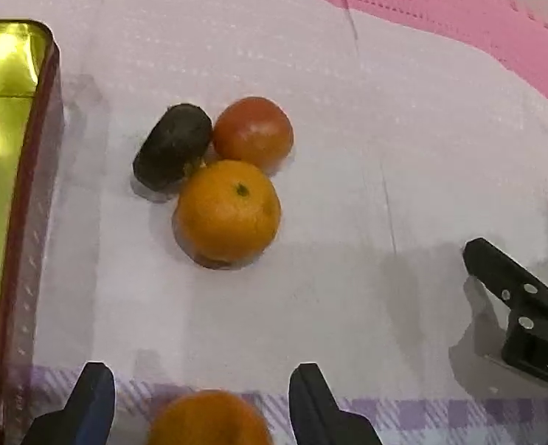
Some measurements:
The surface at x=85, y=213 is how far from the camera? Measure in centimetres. 16.6 cm
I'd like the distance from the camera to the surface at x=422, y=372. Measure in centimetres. 18.3 cm
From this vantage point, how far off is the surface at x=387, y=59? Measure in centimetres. 26.9 cm
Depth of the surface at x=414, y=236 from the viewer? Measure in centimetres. 21.3 cm
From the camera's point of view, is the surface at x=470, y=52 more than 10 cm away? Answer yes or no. Yes
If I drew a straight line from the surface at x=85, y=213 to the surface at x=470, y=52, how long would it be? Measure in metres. 0.290 m
